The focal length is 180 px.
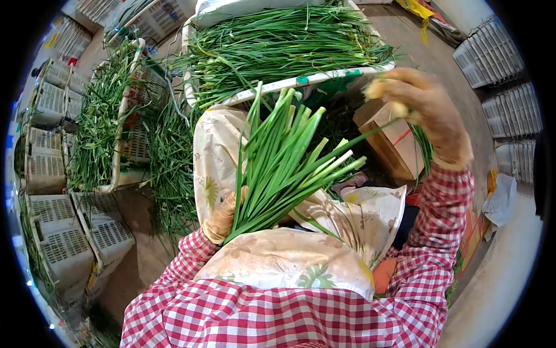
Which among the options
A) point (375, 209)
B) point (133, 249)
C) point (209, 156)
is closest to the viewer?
point (209, 156)

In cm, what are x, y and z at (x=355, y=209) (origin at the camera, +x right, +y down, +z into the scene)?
(23.0, 9.9, 47.4)

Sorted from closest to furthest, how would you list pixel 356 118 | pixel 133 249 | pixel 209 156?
pixel 209 156 → pixel 356 118 → pixel 133 249

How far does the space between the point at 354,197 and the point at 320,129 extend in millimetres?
315

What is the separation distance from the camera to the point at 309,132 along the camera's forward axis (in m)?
0.241

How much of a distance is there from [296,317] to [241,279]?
0.310ft

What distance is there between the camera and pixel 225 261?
222 mm

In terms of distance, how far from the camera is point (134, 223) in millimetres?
804

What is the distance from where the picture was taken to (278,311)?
0.429 ft

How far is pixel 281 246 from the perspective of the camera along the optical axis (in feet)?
0.804

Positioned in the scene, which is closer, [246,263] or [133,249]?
[246,263]

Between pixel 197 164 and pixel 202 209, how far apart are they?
10.8cm

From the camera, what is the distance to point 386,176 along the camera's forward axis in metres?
0.778

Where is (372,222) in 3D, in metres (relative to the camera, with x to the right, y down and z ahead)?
(0.251, 0.122, 0.405)

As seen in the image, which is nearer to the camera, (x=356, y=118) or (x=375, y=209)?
(x=375, y=209)

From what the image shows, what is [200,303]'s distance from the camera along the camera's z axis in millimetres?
136

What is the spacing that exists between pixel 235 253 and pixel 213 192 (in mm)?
197

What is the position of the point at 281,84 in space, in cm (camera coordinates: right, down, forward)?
(1.3, -23.3, 41.5)

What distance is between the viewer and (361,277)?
20.6 cm

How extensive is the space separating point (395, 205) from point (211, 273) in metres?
0.479

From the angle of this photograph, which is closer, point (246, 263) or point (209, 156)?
point (246, 263)

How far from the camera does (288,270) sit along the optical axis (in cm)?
20.7

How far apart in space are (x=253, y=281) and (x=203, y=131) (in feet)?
0.974
